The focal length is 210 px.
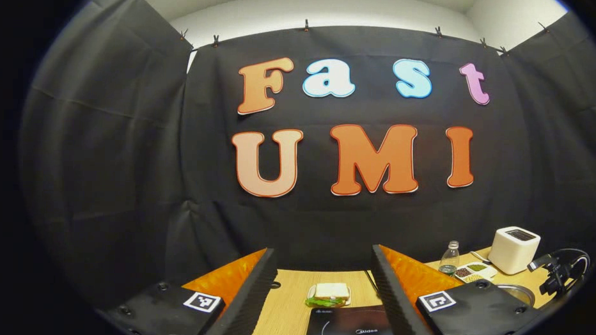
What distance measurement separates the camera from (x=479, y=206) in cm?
71.3

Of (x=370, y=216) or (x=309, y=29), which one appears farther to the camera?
(x=309, y=29)

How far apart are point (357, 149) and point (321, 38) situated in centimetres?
84.7

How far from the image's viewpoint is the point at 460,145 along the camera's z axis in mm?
736

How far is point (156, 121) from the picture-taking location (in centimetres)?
83.9

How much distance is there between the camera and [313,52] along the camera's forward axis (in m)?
1.006

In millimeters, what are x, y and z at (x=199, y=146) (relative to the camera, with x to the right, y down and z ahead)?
(-525, -120, 987)

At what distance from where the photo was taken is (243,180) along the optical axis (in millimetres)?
935

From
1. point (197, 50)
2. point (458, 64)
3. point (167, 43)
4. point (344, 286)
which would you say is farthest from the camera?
point (197, 50)

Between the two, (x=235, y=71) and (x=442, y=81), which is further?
(x=235, y=71)

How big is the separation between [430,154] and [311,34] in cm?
109.3

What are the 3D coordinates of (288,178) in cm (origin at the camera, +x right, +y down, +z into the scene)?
(-4.1, 5.6, 89.3)

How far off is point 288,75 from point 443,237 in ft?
4.073

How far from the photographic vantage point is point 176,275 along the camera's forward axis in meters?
0.672

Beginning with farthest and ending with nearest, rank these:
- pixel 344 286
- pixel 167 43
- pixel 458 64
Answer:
1. pixel 167 43
2. pixel 458 64
3. pixel 344 286

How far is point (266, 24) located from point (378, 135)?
5.683 feet

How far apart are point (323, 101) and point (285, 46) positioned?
558mm

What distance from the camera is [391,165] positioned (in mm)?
809

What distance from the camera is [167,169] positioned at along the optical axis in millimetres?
857

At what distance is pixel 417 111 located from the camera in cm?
81.0

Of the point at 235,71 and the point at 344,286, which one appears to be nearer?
the point at 344,286

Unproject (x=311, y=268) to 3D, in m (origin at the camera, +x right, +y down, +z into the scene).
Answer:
(0.050, 0.560, 0.882)

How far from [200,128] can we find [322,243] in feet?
2.973
